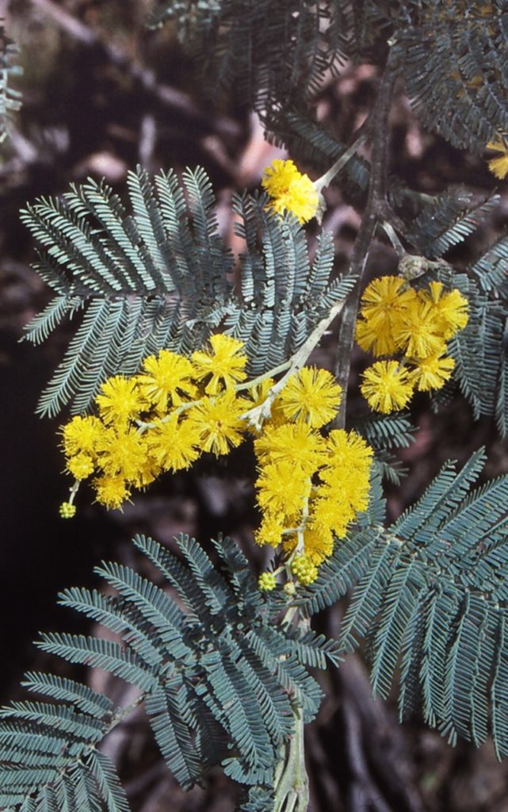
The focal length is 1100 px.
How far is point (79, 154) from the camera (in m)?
0.18
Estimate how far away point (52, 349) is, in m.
0.18
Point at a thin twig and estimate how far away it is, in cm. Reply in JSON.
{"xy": [366, 230], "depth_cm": 15.0}
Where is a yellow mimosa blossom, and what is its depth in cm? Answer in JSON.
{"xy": [291, 446], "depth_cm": 12.5}
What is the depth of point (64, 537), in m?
0.18
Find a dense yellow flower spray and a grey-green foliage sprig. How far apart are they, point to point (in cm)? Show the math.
Dense yellow flower spray: at (215, 427), depth ≈ 12.6 cm
Grey-green foliage sprig: at (169, 277), depth ≈ 13.3 cm
Gap in the image plane ≈ 1.9 cm
Depth gap = 13.3 - 12.6 = 0.7 cm
Distance = √(gap in the image plane² + depth gap²) = √(1.9² + 0.7²) = 2.0 cm
